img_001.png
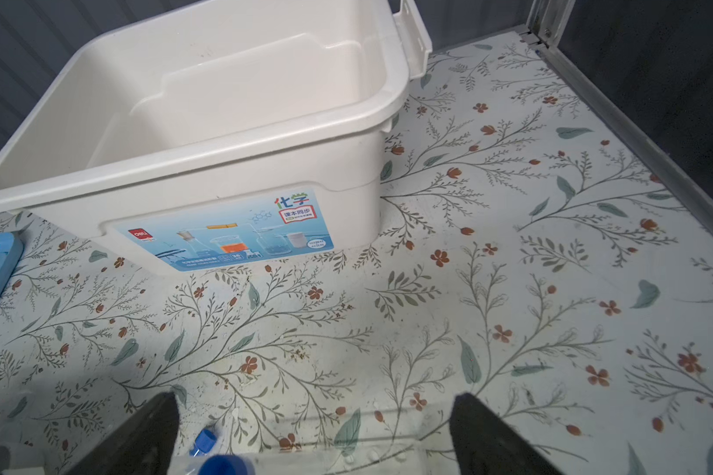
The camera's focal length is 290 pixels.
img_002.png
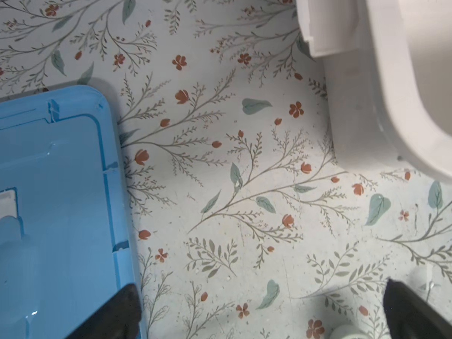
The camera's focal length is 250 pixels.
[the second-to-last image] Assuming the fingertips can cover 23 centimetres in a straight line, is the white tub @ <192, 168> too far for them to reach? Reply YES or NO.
NO
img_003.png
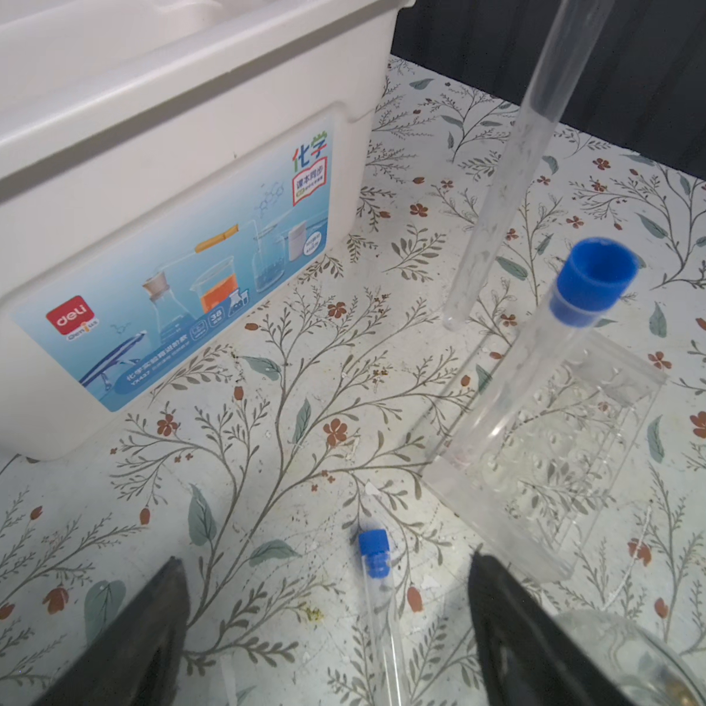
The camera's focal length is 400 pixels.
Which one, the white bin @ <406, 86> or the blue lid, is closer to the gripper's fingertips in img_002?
white bin
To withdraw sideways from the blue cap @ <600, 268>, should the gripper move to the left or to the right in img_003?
left
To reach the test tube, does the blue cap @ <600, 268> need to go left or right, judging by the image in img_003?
left
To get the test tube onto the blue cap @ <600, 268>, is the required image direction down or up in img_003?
up
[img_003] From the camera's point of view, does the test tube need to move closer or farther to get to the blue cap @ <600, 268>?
closer
